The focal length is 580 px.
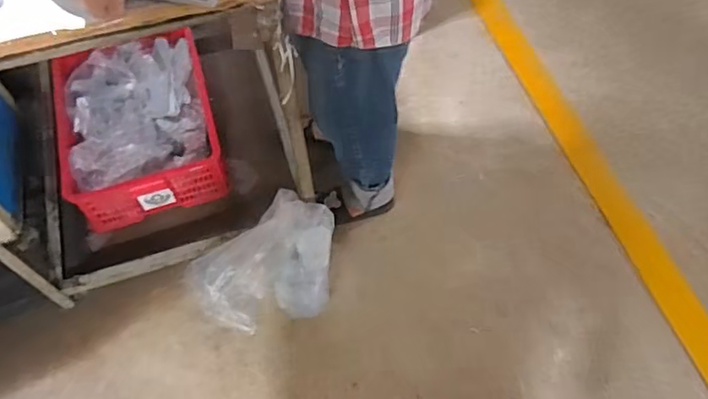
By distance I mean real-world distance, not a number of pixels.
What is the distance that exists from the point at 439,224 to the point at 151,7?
1031 mm

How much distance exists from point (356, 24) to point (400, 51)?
18.9cm

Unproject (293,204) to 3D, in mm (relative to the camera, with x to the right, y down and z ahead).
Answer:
(-155, 12, 1494)

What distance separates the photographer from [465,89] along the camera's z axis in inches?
78.29

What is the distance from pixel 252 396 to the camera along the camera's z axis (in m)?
1.466

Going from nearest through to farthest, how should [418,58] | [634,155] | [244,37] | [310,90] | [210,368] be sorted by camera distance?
1. [244,37]
2. [310,90]
3. [210,368]
4. [634,155]
5. [418,58]

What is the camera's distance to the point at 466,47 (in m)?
2.075

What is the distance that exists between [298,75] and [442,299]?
2.399 ft

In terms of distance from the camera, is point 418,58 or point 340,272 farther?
point 418,58

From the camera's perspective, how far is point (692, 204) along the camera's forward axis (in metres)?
1.701

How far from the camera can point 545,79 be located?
1905 mm

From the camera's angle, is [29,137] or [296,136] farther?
[29,137]

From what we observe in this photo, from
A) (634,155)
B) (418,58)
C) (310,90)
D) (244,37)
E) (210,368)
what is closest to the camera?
(244,37)

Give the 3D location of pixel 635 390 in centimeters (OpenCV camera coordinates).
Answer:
(70.6, 47.9, 145.5)

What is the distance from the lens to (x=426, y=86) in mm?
2024

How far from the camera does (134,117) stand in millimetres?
1690

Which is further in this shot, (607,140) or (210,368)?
(607,140)

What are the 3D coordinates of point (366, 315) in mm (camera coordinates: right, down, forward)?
(33, 311, 1554)

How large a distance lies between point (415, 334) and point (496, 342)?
0.212 metres

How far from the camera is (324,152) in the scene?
169.9 centimetres

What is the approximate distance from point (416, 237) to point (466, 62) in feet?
2.406

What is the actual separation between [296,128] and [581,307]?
903 mm

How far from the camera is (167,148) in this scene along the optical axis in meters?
1.690
